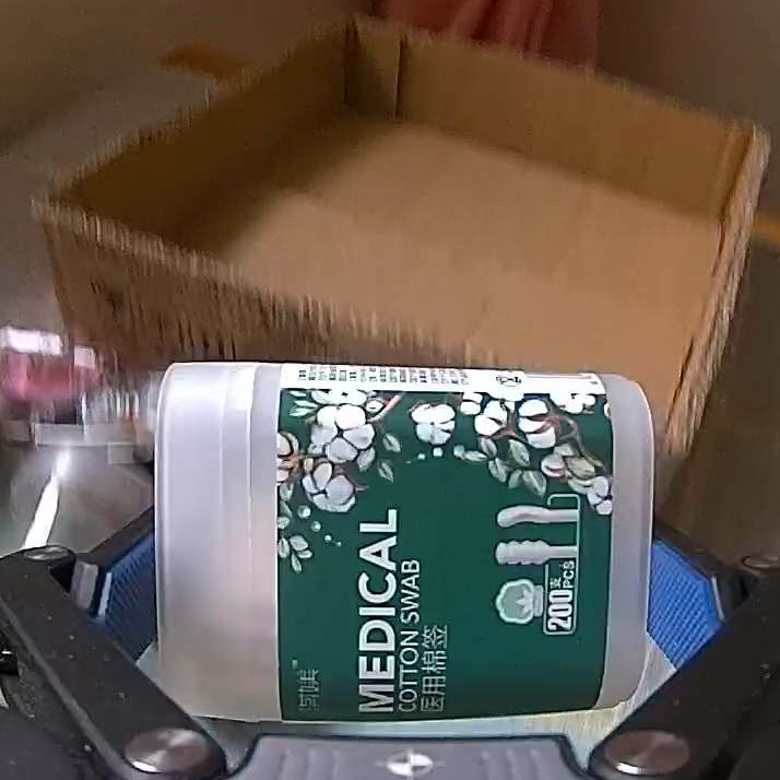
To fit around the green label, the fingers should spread 1.9 inches.
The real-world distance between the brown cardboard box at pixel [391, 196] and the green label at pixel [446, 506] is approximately 12.7 inches.
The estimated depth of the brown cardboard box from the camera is 16.5 inches.
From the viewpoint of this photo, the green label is 4.4 inches away.
